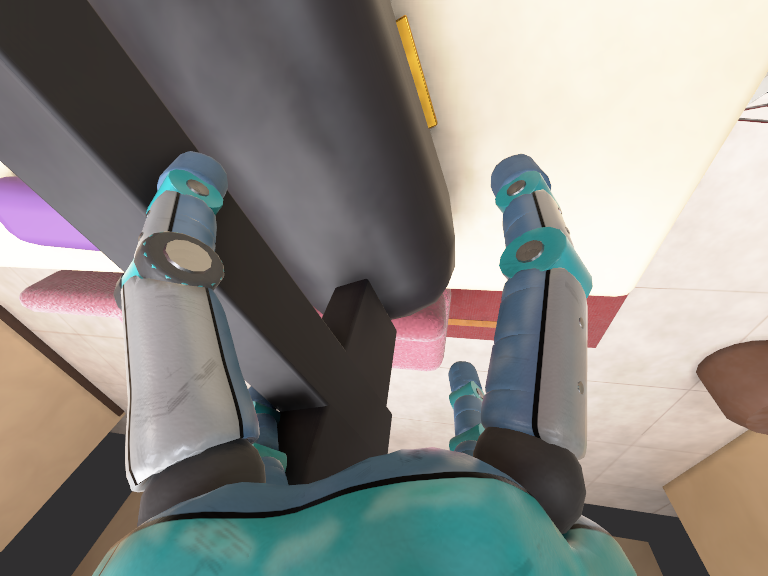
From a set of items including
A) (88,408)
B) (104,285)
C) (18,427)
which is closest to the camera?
(104,285)

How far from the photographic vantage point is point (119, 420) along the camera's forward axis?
3024 millimetres

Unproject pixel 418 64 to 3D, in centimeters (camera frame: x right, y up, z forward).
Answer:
(3.2, 20.5, 25.9)

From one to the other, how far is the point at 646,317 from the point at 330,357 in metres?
1.762

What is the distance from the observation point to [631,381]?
1.625m

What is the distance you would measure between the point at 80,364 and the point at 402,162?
3692 millimetres

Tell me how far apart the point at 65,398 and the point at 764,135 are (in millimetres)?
4651

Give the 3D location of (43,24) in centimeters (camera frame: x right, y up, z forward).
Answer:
(-8.3, 6.4, 6.9)

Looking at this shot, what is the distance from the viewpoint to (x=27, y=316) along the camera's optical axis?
217.1 centimetres

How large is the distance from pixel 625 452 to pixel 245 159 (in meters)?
2.975

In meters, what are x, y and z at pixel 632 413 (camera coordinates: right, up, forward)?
(1.588, -0.802, 1.799)

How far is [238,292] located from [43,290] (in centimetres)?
122.8

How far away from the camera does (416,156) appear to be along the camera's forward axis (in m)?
0.192

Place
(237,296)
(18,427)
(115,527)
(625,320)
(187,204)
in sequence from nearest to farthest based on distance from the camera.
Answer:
(187,204) < (237,296) < (625,320) < (18,427) < (115,527)

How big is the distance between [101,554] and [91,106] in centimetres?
549.9

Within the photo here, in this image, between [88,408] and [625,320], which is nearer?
[625,320]

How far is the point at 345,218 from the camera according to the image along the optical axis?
188mm

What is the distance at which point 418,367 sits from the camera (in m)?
1.039

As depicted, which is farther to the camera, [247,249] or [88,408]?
[88,408]

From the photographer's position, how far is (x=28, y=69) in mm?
64

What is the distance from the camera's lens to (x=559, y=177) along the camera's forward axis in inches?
12.08

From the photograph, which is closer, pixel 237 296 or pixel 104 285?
pixel 237 296

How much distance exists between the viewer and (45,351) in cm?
238.9
